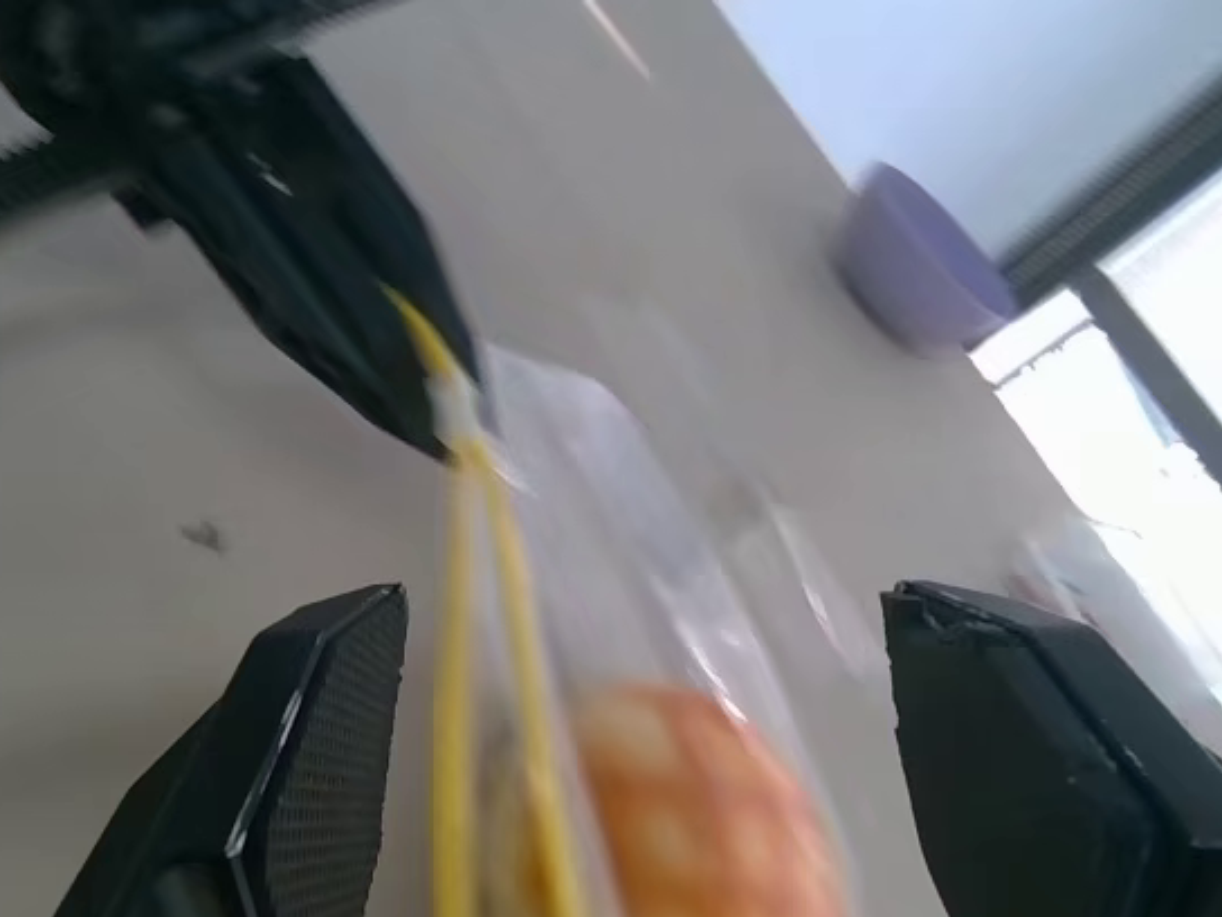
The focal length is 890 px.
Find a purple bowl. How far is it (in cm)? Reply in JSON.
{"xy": [908, 264], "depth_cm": 52.1}
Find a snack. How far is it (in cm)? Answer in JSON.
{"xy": [719, 848], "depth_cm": 17.7}
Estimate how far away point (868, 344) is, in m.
0.534
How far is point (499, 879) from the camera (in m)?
0.168
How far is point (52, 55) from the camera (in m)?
0.150
